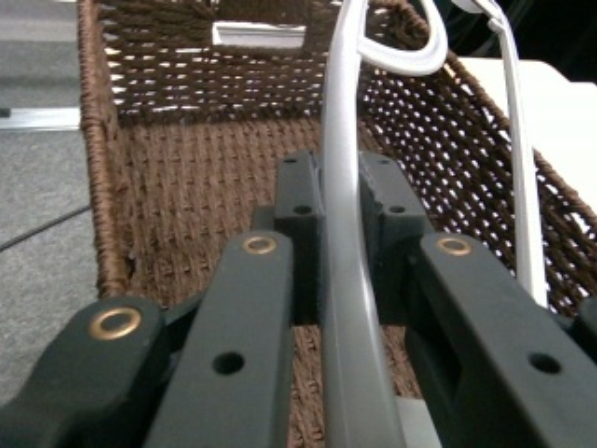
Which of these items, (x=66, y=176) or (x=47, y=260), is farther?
(x=66, y=176)

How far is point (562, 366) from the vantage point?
0.051 m

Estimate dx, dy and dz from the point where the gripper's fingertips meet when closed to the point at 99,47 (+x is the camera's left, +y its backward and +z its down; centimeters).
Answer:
(13.1, -14.7, -10.5)

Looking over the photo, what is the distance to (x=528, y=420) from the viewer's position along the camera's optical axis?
0.045m

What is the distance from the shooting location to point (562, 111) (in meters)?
0.599

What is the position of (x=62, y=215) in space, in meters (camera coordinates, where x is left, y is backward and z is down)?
(0.569, -0.988, -0.020)

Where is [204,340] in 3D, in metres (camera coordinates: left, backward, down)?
(0.013, -0.057, 0.016)

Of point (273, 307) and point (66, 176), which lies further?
point (66, 176)

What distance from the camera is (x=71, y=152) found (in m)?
1.121

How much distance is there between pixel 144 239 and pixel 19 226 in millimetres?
849

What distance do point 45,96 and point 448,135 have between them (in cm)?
132.5

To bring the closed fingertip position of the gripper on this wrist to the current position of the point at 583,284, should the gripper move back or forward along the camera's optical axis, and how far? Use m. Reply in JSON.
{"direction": "forward", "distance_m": 0.132}

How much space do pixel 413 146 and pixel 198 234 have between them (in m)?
0.212

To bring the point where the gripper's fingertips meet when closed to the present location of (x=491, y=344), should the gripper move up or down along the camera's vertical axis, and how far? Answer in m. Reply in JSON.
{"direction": "down", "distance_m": 0.021}

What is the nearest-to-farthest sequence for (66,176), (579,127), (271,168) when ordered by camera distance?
1. (271,168)
2. (579,127)
3. (66,176)

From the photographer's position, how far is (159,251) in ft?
0.912

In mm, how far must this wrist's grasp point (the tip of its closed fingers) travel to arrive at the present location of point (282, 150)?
274

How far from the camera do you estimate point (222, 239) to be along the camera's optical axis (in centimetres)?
29.6

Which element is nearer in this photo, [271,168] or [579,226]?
[579,226]

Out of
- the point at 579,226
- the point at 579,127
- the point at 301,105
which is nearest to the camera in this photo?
the point at 579,226

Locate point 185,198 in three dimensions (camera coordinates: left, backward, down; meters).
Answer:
(0.086, -0.311, -0.019)

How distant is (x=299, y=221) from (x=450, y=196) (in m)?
0.279

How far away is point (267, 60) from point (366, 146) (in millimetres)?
126

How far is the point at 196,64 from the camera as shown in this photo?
339mm

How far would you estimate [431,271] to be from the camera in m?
0.073

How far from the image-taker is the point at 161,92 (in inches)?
13.63

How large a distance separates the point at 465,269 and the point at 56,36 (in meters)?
1.777
